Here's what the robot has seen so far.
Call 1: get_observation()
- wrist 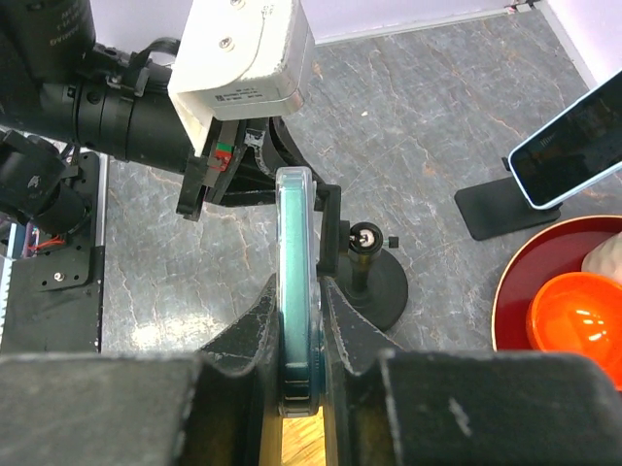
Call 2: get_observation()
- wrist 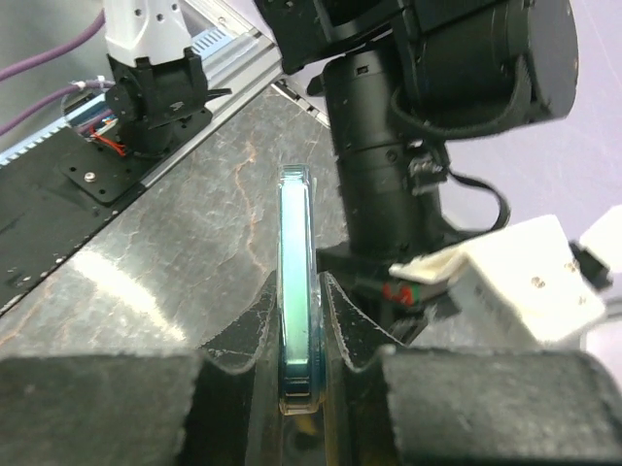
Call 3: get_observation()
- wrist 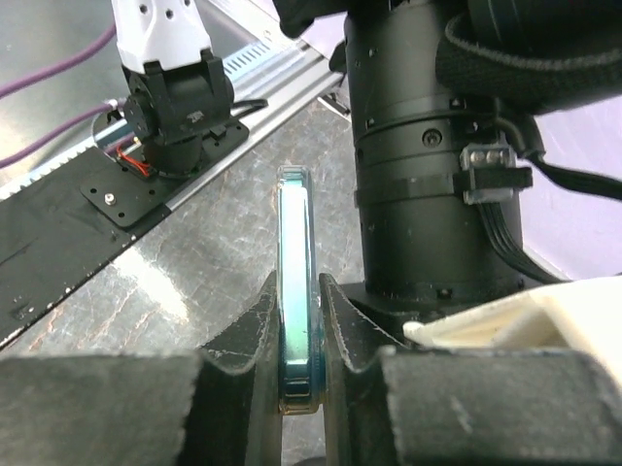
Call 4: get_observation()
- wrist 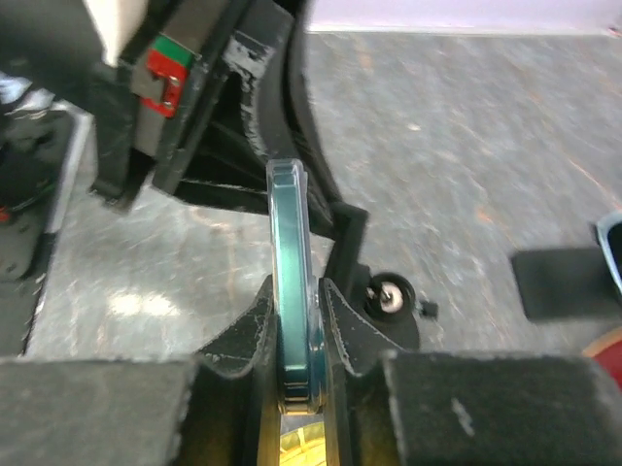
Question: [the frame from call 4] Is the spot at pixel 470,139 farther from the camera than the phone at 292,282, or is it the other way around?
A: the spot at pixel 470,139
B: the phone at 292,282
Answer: A: the spot at pixel 470,139

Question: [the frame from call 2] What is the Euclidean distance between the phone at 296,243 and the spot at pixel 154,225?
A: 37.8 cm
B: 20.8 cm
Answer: A: 37.8 cm

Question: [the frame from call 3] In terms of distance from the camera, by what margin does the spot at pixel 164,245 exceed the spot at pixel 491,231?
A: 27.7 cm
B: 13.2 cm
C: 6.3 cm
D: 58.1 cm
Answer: A: 27.7 cm

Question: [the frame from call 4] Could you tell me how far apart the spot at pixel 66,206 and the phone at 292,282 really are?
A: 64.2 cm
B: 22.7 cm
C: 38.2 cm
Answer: C: 38.2 cm

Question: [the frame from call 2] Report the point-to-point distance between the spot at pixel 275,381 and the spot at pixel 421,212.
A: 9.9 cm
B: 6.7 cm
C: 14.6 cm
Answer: C: 14.6 cm

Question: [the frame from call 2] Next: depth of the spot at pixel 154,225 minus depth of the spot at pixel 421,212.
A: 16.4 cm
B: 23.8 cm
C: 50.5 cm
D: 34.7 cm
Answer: B: 23.8 cm

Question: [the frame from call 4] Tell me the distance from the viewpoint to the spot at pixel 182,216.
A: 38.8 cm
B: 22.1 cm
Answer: A: 38.8 cm

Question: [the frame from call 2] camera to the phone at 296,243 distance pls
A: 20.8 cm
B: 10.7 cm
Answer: B: 10.7 cm

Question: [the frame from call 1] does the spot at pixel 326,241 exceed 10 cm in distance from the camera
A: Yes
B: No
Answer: A: Yes

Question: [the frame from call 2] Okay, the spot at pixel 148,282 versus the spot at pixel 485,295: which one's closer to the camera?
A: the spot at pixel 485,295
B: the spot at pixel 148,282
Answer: A: the spot at pixel 485,295

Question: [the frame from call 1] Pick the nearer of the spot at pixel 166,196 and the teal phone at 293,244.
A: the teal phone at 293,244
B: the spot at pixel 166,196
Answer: A: the teal phone at 293,244

